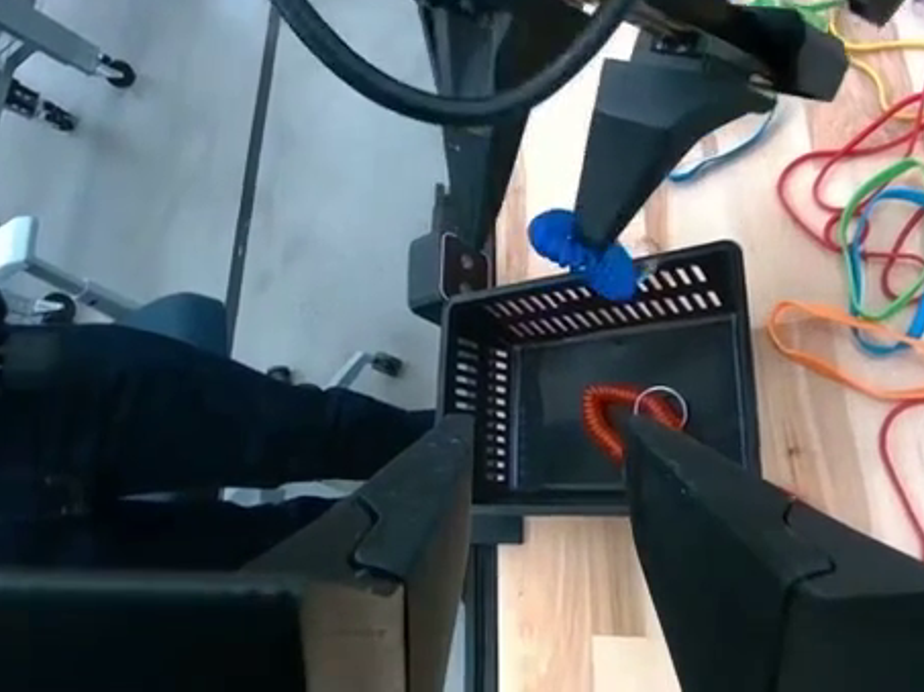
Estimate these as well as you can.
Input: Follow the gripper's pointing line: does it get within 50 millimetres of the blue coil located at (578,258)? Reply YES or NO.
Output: YES
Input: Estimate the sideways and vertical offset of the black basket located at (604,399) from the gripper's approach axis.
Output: right by 5 centimetres / down by 10 centimetres
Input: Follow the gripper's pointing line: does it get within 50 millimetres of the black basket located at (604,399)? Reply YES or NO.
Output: NO
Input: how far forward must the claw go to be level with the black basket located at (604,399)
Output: 21 centimetres
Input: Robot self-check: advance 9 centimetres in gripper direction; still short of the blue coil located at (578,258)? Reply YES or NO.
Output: YES
